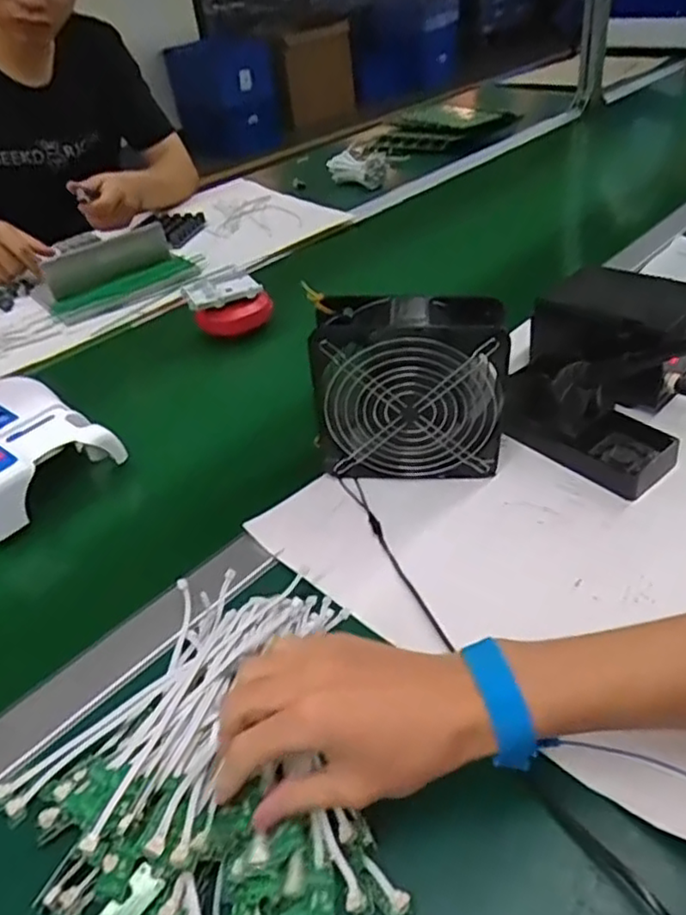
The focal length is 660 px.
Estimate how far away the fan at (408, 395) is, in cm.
55.5
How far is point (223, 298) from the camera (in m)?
0.781
